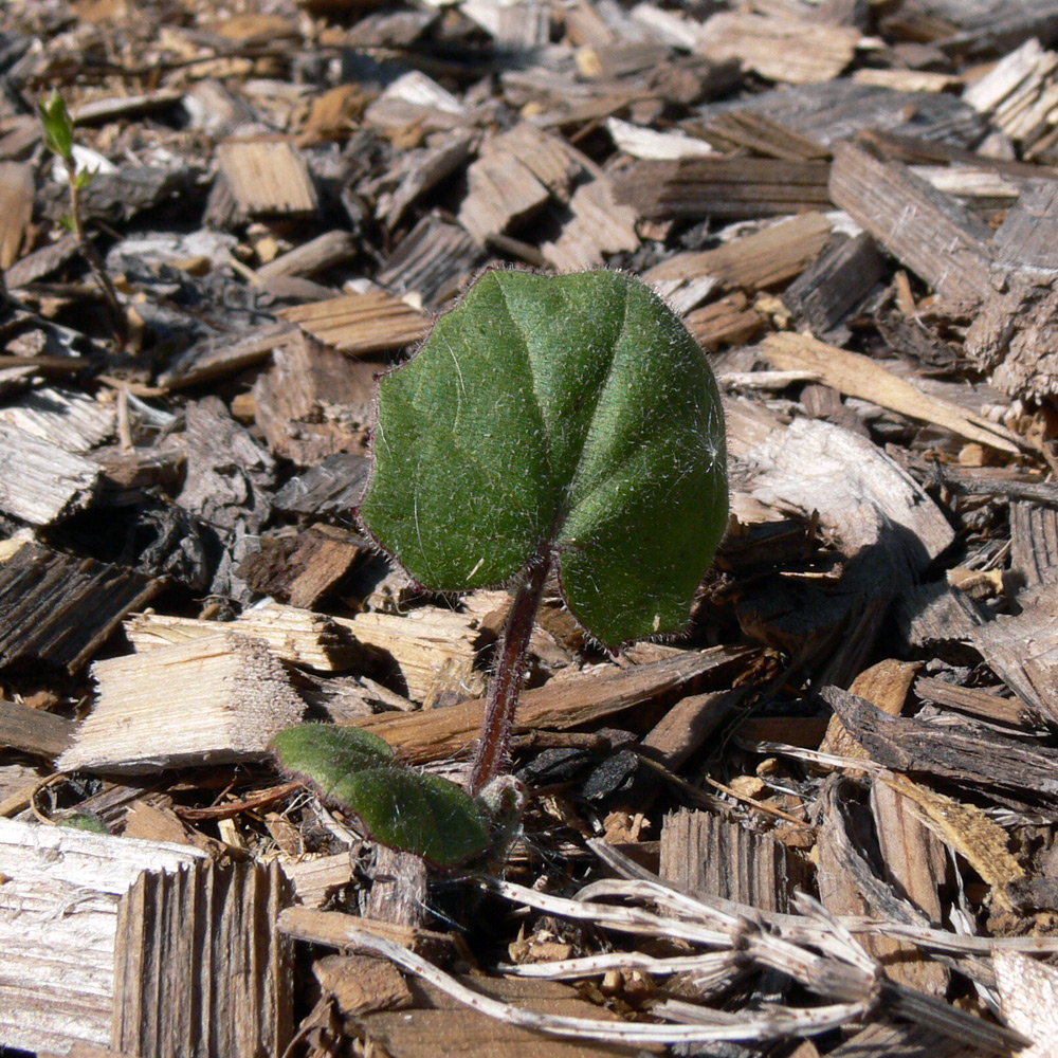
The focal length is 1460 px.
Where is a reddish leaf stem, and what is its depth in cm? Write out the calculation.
Position in the image: (509, 678)
Edge pixels: (477, 792), (547, 549)
Span in the image = √((547 - 477)² + (792 - 549)²) = 253 px
Physical span ≈ 3.4 cm
Depth = focal length · physical span / span in the image = 1460 · 3.4 / 253 = 19.6 cm
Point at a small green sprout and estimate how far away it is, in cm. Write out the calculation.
Position in the image: (552, 464)
Edge pixels: (489, 782), (569, 274)
Span in the image = √((569 - 489)² + (782 - 274)²) = 514 px
Physical span ≈ 6.7 cm
Depth = focal length · physical span / span in the image = 1460 · 6.7 / 514 = 19.0 cm
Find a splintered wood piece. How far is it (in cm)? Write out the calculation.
Position in the image: (555, 704)
Edge pixels: (359, 726), (752, 653)
Span in the image = √((752 - 359)² + (726 - 653)²) = 400 px
Physical span ≈ 5.8 cm
Depth = focal length · physical span / span in the image = 1460 · 5.8 / 400 = 21.2 cm
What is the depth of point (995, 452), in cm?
24.8
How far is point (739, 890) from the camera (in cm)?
19.0
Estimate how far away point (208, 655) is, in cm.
21.8
